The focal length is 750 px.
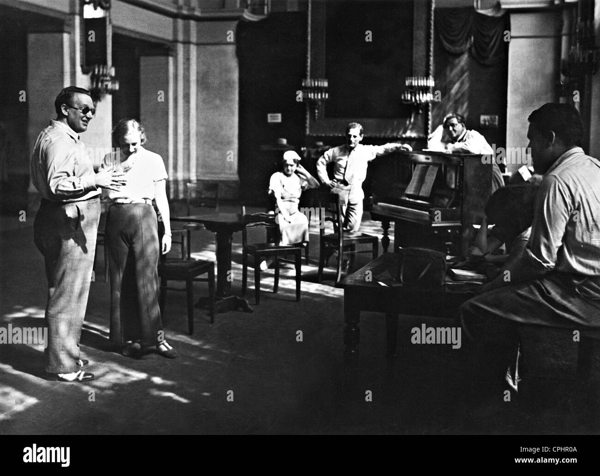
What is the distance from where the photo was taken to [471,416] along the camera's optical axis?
3955 mm

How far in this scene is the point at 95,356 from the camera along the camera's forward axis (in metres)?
5.12

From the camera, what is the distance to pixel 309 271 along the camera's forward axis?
8.05 metres

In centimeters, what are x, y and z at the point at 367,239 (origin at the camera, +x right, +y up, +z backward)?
(70, -1, -783)

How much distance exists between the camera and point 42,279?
23.1 feet

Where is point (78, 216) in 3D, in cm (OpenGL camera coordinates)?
(-132, 13, -446)

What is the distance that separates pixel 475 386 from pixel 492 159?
3328mm

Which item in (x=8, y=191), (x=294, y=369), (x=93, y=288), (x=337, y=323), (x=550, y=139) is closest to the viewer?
(x=550, y=139)

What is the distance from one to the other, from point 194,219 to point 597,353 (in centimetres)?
352

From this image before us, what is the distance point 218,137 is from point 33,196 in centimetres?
670

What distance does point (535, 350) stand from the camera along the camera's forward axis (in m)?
4.24

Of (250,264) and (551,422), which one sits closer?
(551,422)

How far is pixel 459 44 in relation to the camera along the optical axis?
1320cm

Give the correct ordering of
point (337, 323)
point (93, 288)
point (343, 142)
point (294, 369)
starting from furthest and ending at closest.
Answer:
point (343, 142)
point (93, 288)
point (337, 323)
point (294, 369)

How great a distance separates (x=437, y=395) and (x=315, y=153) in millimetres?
9415

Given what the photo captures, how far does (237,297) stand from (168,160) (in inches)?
157

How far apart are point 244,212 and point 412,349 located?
2.35 meters

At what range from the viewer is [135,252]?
5.20m

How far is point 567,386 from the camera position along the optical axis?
409 cm

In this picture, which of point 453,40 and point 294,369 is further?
point 453,40

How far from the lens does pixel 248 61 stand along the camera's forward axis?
12891 millimetres

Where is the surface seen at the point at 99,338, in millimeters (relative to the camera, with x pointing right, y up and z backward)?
(-1497, -748, -5574)
